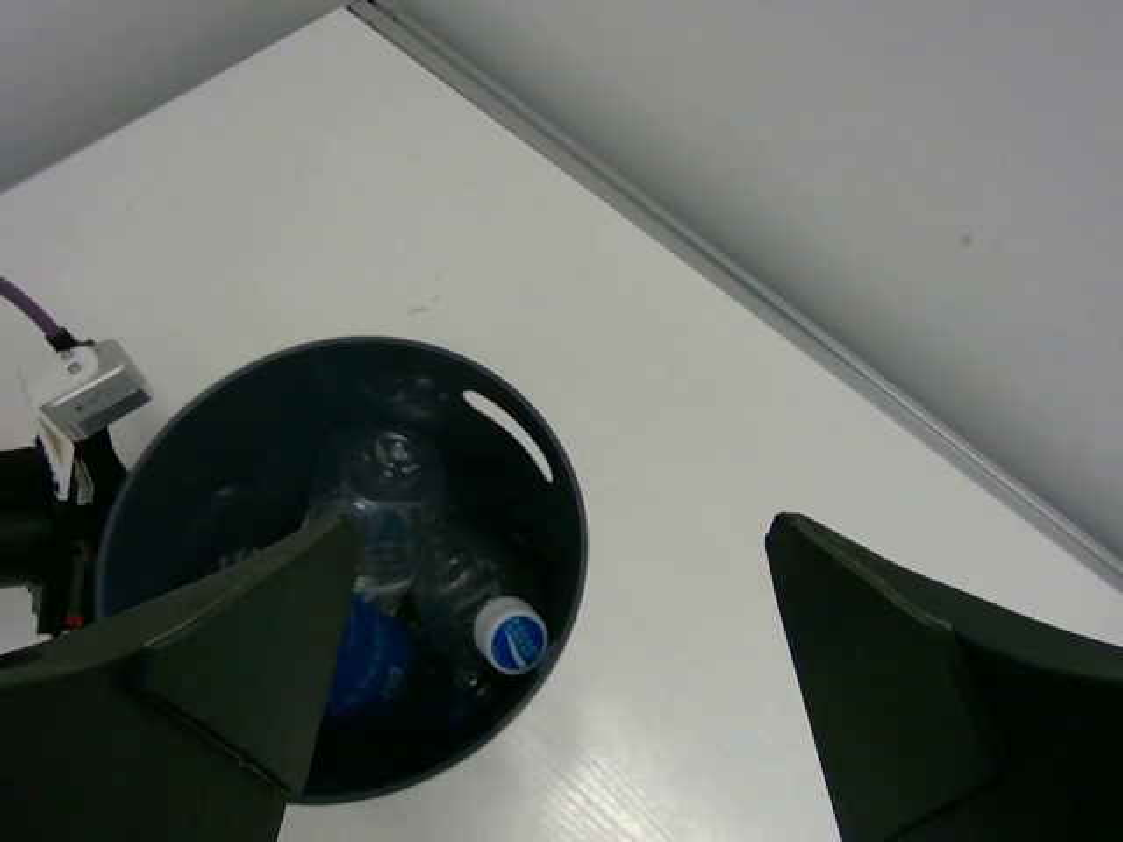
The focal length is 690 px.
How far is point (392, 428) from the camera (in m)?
0.367
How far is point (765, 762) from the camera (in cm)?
48.5
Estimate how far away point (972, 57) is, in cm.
43.7
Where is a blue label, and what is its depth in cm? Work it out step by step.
Position in the image: (520, 639)
Edges: (509, 670), (527, 617)
Apparent size = sqrt((527 - 509)**2 + (670 - 617)**2) = 56 px
True size ~ 2.4 cm
Depth = focal length * true size / apparent size = 690 * 2.4 / 56 = 29.6 cm
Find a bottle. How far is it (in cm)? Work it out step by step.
Position in the image: (474, 592)
Edges: (452, 660), (512, 555)
Apparent size = sqrt((512 - 452)**2 + (660 - 555)**2) = 121 px
True size ~ 6.0 cm
Depth = focal length * true size / apparent size = 690 * 6.0 / 121 = 34.2 cm
